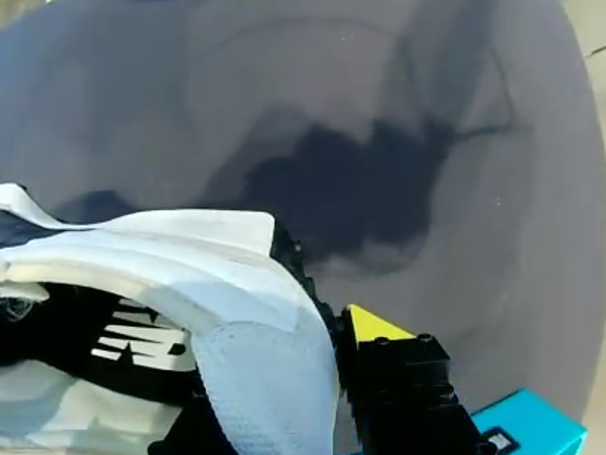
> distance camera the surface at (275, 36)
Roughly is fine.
Approximately 11 in
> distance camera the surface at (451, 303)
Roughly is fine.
Approximately 12 in
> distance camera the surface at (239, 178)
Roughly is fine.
Approximately 11 in
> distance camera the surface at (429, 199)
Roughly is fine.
Approximately 12 in
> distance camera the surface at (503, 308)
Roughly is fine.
Approximately 13 in
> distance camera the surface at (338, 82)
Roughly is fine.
Approximately 11 in
